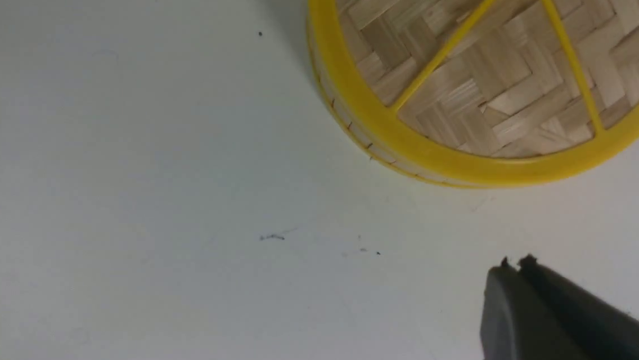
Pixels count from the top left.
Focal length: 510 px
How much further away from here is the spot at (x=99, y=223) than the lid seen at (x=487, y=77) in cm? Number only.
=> 8.3
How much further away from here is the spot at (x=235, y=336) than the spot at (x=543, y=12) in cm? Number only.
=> 8.7
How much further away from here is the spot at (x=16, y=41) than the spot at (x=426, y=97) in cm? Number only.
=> 8.2
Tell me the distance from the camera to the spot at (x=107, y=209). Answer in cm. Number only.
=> 34.8
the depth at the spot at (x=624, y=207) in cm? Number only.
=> 35.9
